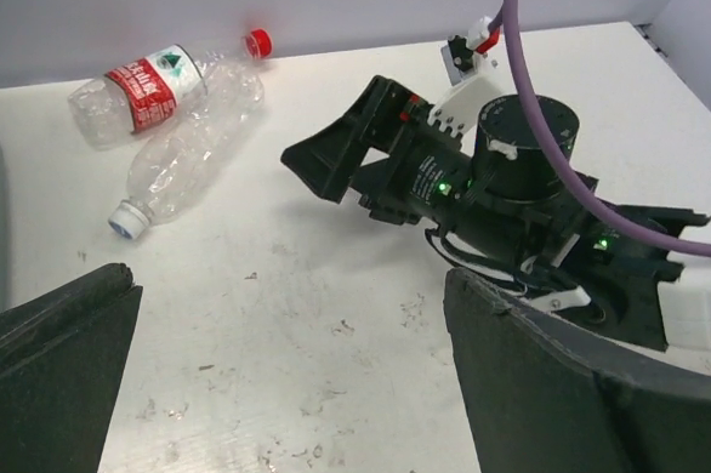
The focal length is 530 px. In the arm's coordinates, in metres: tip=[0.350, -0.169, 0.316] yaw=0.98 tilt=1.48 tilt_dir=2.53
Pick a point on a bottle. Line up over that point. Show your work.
Bottle: at (146, 91)
Where the gripper would land: (245, 459)
Gap right in the picture ≈ -0.124 m
Gap up in the picture ≈ 0.325 m
Picture right, in the arm's axes = (cos(yaw), sin(yaw)) = (cos(0.98), sin(0.98)) = (0.557, 0.830)
Picture up, in the arm's axes = (-sin(yaw), cos(yaw)) = (-0.830, 0.557)
Move = gap right × picture right + gap up × picture up = -0.124 × (0.557, 0.830) + 0.325 × (-0.830, 0.557) = (-0.339, 0.078) m
Target = tip + move = (0.350, -0.169) + (-0.339, 0.078) = (0.011, -0.091) m
Length of the move = √((-0.339)² + 0.078²) = 0.348 m
Lined up before the move (within 0.02 m)? 0.348 ≥ 0.02, so no
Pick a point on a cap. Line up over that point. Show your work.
Cap: at (128, 221)
Where the gripper would land: (245, 459)
Gap right in the picture ≈ -0.118 m
Gap up in the picture ≈ 0.185 m
Picture right, in the arm's axes = (cos(yaw), sin(yaw)) = (cos(0.98), sin(0.98)) = (0.557, 0.830)
Picture up, in the arm's axes = (-sin(yaw), cos(yaw)) = (-0.830, 0.557)
Move = gap right × picture right + gap up × picture up = -0.118 × (0.557, 0.830) + 0.185 × (-0.830, 0.557) = (-0.219, 0.005) m
Target = tip + move = (0.350, -0.169) + (-0.219, 0.005) = (0.131, -0.164) m
Length of the move = √((-0.219)² + 0.005²) = 0.219 m
Lined up before the move (within 0.02 m)? 0.219 ≥ 0.02, so no
